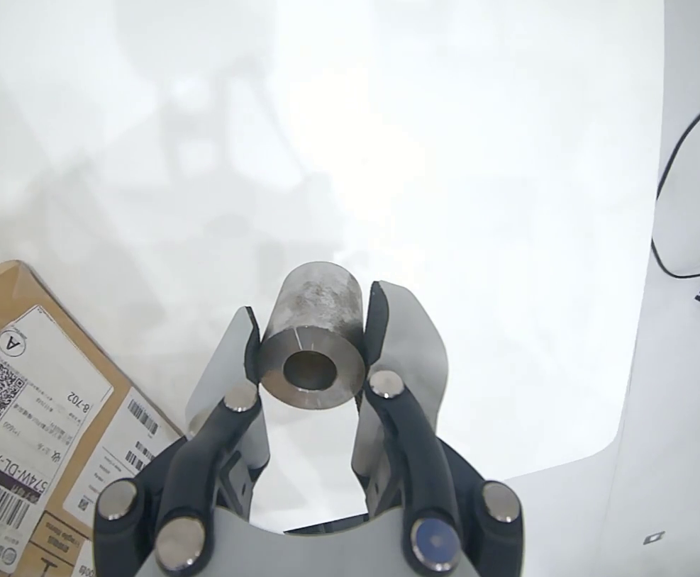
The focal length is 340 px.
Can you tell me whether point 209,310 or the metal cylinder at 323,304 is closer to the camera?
The metal cylinder at 323,304.
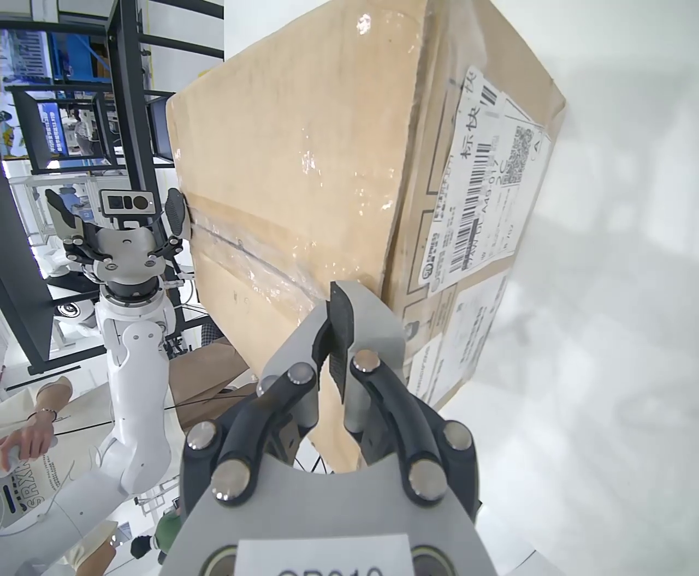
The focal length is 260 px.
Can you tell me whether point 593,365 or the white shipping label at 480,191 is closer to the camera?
The white shipping label at 480,191.
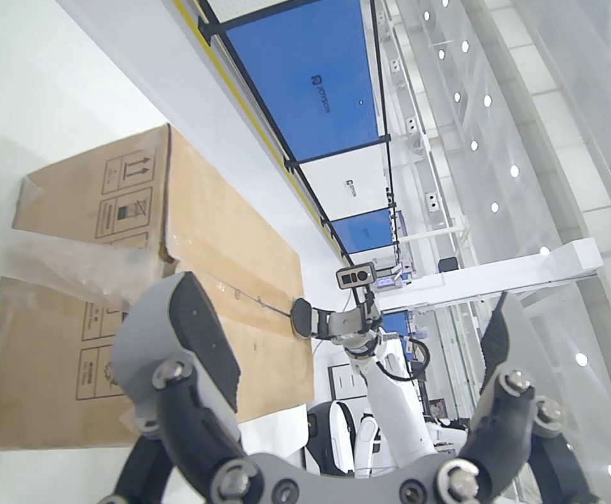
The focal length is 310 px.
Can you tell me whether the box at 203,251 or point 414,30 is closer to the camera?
The box at 203,251.
